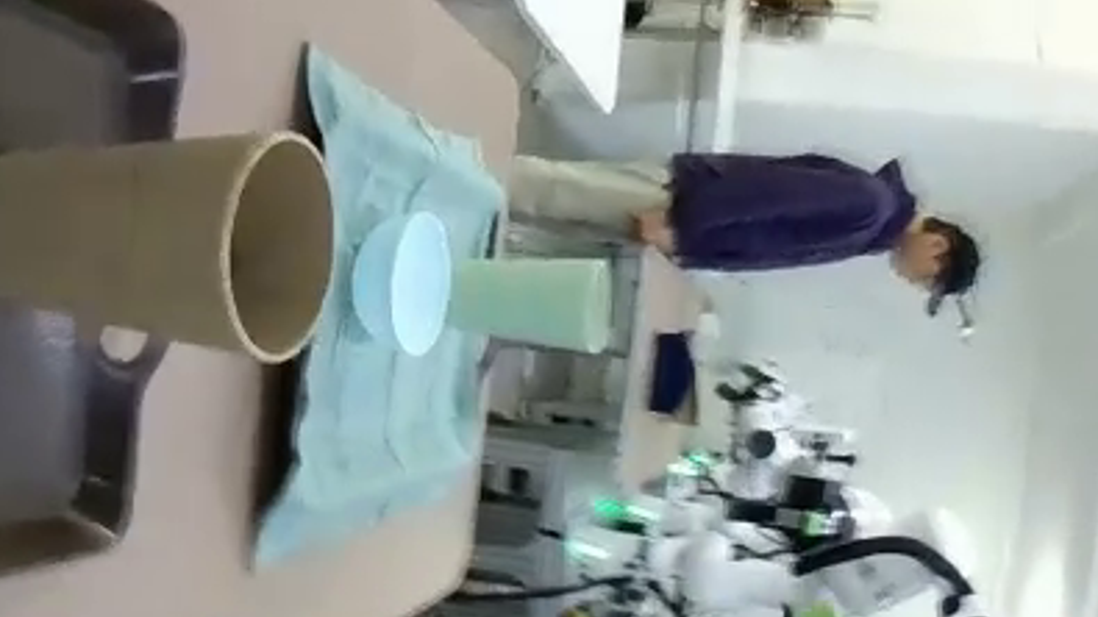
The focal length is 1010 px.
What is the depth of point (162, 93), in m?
0.50
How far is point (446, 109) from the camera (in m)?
0.95
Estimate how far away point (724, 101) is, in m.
3.97
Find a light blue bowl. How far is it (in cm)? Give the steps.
Pixel: (398, 270)
Edge pixels: (401, 218), (401, 348)
Span in pixels = 348 - 218 = 130 px
Real span ≈ 9.9 cm
Distance from the camera = focal length * real span / span in pixels = 1010 * 9.9 / 130 = 76.9 cm
